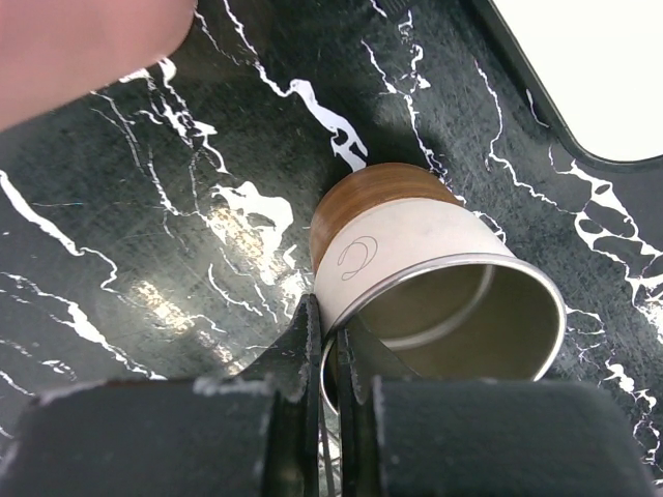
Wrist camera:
Operator: Say the depth of point (595, 148).
Robot: 16.2cm
Operator: I need the depth offset of point (174, 227) relative to point (618, 143), please.
Robot: 4.5cm
Operator: Which one is less deep in the scene, point (538, 95) or point (254, 246)?
Robot: point (538, 95)
Operator: From where this photo was taken, how far away is point (609, 26)?
Robot: 13.0cm
